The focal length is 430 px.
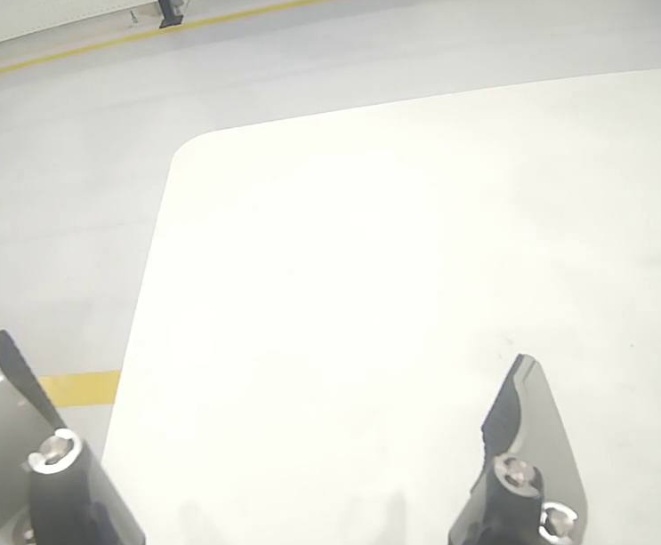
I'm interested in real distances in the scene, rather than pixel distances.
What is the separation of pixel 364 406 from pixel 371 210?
0.673ft

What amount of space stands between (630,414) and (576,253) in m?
0.142

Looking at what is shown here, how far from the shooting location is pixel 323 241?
0.402 meters

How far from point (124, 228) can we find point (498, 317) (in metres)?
1.474

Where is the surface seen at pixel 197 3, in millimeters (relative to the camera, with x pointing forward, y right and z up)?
(2959, -875, 1771)

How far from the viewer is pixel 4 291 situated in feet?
4.453

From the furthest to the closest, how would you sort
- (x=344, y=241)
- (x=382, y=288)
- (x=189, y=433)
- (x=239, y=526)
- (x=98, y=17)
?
(x=98, y=17) → (x=344, y=241) → (x=382, y=288) → (x=189, y=433) → (x=239, y=526)

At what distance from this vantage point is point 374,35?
2.320 m

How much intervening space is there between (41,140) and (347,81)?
1500 millimetres

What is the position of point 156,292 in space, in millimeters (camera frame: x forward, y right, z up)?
(375, -157, -17)

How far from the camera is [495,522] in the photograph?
0.076 metres

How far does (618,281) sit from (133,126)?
7.019 ft

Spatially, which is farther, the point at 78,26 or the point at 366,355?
the point at 78,26

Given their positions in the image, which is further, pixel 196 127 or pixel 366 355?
pixel 196 127

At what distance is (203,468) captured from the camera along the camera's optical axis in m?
0.262

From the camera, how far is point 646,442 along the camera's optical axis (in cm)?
25.7

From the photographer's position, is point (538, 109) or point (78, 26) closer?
point (538, 109)

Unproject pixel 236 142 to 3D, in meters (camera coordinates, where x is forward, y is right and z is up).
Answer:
(0.533, -0.114, 0.156)

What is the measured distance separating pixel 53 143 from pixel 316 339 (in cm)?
223.3

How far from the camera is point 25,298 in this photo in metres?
1.324

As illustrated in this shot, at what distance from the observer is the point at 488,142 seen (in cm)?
48.1

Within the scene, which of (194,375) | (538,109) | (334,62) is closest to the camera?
(194,375)

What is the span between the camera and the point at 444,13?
238.1cm
